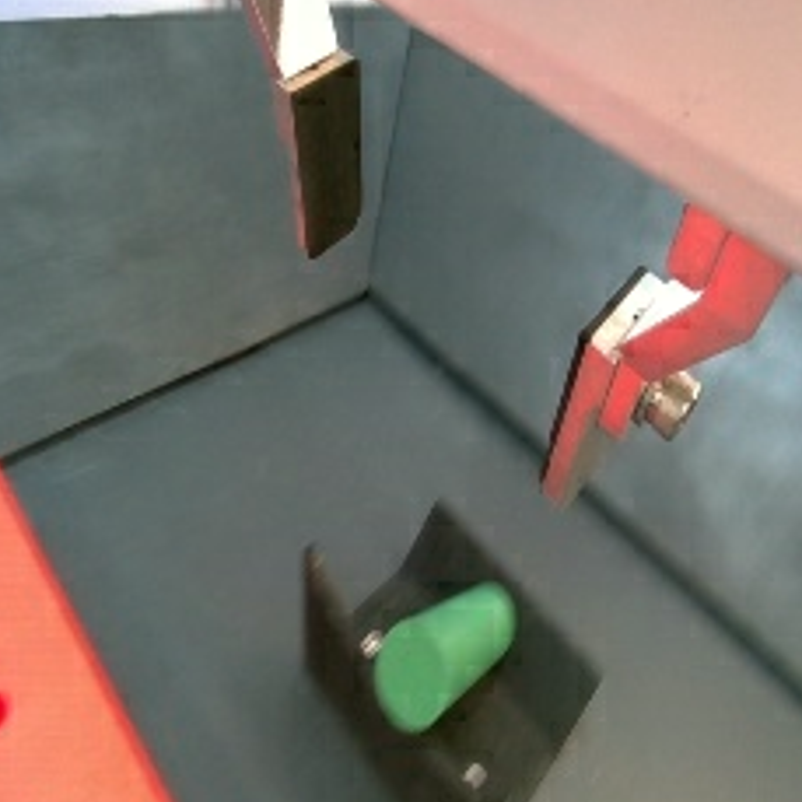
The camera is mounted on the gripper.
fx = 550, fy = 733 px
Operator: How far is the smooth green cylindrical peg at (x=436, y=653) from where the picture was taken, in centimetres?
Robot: 21.9
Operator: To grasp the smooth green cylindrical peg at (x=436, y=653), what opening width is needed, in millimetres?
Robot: 39
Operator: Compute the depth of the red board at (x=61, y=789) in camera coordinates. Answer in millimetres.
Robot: 207
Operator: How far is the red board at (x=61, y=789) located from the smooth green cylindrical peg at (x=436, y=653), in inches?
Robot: 5.8
